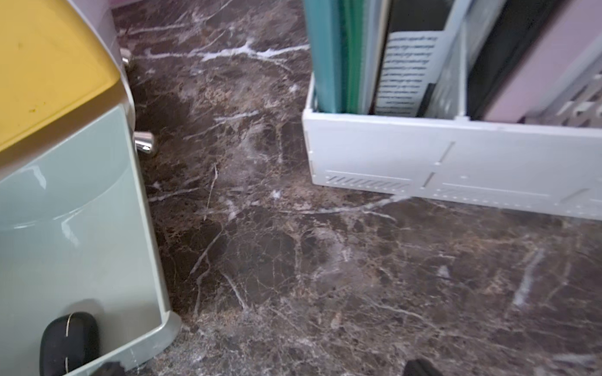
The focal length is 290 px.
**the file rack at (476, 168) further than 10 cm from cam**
Yep.

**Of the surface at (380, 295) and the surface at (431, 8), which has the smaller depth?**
The surface at (431, 8).

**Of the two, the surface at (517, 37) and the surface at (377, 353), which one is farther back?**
The surface at (377, 353).

